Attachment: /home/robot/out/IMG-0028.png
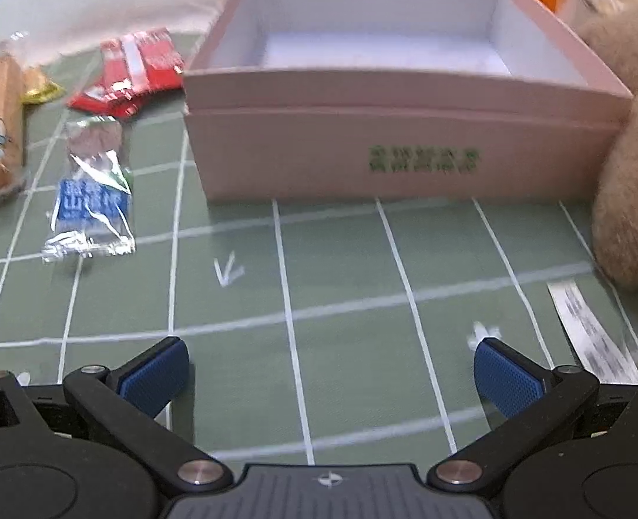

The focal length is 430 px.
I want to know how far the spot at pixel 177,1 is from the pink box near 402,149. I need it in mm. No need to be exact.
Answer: 294 millimeters.
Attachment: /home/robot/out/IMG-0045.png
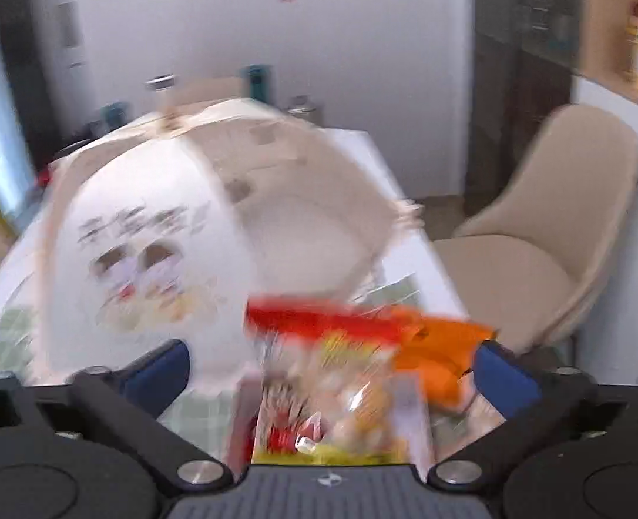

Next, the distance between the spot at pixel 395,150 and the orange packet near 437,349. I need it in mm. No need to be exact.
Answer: 1795 millimeters.
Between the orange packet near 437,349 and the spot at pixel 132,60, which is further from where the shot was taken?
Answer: The spot at pixel 132,60.
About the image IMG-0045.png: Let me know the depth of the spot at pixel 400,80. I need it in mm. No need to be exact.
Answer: 1885 millimeters.
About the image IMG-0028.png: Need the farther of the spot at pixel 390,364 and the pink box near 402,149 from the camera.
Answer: The pink box near 402,149.
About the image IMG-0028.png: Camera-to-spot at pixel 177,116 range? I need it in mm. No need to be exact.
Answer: 244 millimeters.
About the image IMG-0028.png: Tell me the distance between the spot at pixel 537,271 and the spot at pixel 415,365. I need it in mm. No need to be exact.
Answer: 70 millimeters.
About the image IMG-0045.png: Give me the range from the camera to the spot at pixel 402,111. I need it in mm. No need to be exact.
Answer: 1984 millimeters.
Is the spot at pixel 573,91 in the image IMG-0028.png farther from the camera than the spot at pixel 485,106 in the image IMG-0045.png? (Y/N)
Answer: N.
